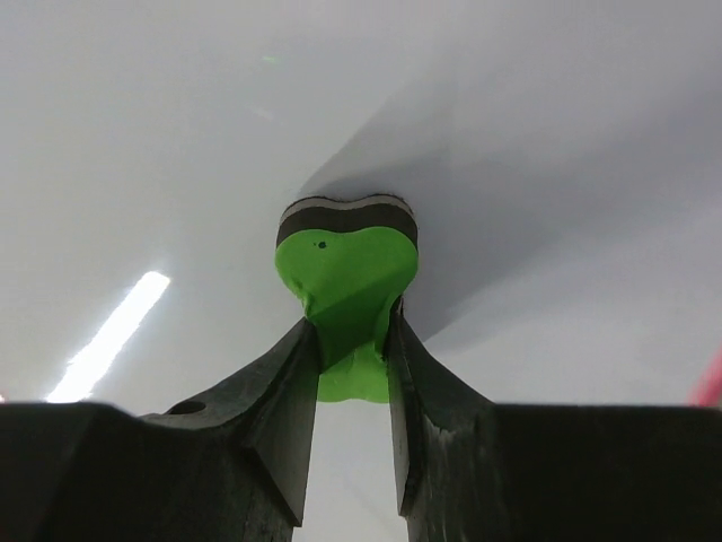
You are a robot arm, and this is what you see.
Point (432,379) or point (516,42), which one's closer?
=> Between point (516,42) and point (432,379), the one closer to the camera is point (432,379).
What depth does the camera see point (433,192) at?
=> Point (433,192) lies at roughly 5.6 inches from the camera.
In this photo, does point (119,119) lie less than 2 inches from the point the shot was taken from? Write 1 for yes and 0 for no.
=> 0
camera to point (390,174) distance pls
=> Seen from the camera, point (390,174) lies at a depth of 5.5 inches.
At what distance from the camera does point (470,128) appear?
=> Point (470,128) sits 5.2 inches from the camera.
Find out if point (572,103) is farther than 7 inches from the camera
Write 1 for yes and 0 for no.
=> 0
Report the point-to-point distance between point (572,103) and point (432,379).
=> The 3D distance between point (572,103) and point (432,379) comes to 3.6 inches.
